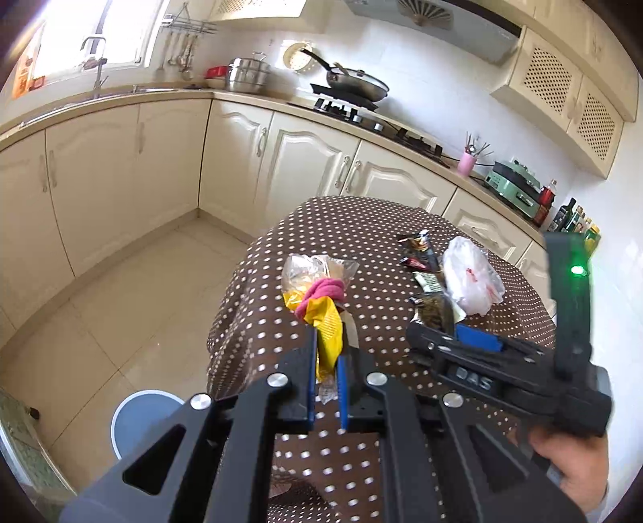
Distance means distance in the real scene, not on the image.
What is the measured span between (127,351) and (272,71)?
177.6cm

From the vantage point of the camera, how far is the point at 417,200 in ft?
2.894

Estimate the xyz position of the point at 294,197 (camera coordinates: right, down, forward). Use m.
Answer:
(-0.132, -0.324, 1.083)

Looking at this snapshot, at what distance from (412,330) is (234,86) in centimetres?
163.4

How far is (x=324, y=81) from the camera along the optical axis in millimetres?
1209

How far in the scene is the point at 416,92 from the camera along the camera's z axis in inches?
41.96

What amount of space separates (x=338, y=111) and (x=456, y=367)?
1.224m

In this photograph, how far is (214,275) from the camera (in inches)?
43.76

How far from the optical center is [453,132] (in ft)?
3.610

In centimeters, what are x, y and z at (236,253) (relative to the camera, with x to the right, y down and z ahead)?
(-47.5, -8.8, 128.5)

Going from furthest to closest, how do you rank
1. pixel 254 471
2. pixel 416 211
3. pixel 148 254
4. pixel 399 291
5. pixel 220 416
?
pixel 148 254 > pixel 416 211 > pixel 399 291 > pixel 220 416 > pixel 254 471

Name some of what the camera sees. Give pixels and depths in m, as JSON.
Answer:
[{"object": "brown dotted table", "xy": [362, 225], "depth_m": 0.345}]

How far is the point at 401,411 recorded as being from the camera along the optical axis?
6.2 centimetres

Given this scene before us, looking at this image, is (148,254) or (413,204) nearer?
(413,204)

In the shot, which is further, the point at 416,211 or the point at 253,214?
the point at 253,214

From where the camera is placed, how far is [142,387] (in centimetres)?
60.8

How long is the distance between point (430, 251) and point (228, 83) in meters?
1.591

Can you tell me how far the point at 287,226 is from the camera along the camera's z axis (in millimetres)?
285
